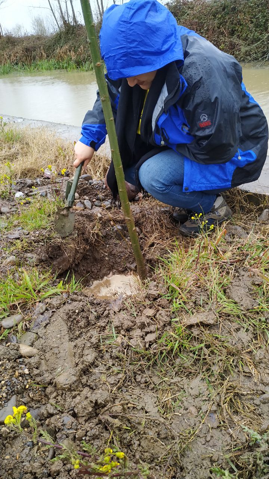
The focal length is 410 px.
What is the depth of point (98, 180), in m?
2.23
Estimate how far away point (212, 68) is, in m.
1.42
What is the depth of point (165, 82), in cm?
140.4
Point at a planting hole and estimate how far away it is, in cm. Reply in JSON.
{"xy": [113, 286], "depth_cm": 180.5}
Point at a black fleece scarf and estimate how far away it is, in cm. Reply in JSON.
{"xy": [129, 127], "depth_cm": 162.0}
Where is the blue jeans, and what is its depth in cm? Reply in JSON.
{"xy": [170, 182], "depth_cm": 165.1}
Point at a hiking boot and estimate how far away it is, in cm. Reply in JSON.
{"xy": [207, 219], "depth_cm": 174.9}
